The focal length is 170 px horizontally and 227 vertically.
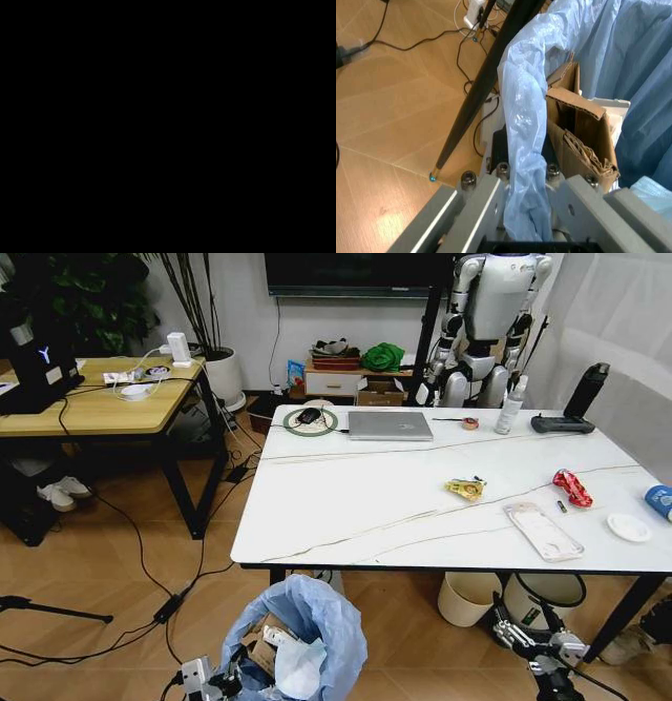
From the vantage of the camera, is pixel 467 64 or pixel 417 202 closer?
pixel 417 202

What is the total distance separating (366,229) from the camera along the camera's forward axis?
0.597 metres

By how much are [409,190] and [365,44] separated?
1.888ft

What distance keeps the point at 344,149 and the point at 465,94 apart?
0.555m

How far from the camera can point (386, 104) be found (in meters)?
0.775

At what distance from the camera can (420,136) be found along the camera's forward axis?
795mm

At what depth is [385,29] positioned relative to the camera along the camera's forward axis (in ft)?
2.980

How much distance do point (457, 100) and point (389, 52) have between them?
14.84 inches

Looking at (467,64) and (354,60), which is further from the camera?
(467,64)

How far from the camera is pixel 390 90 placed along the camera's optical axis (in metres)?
0.807

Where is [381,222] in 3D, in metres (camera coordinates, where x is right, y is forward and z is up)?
(-0.445, 0.622, -0.260)

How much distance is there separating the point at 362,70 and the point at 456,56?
46.9 cm

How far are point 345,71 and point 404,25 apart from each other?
0.351 metres

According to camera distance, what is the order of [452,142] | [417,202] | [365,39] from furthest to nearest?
[365,39] > [417,202] > [452,142]

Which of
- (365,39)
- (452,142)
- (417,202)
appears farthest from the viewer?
(365,39)

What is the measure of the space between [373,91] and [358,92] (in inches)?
2.07

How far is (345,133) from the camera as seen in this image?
0.671 m

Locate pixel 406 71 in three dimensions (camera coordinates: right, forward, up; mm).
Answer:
(-499, 877, 212)

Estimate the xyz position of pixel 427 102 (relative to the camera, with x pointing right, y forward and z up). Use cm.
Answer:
(-38.7, 86.7, 9.0)

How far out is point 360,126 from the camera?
27.57 inches

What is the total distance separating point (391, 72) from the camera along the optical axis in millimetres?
841

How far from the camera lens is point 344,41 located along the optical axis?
31.21 inches

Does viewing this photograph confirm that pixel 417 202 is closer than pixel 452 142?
No
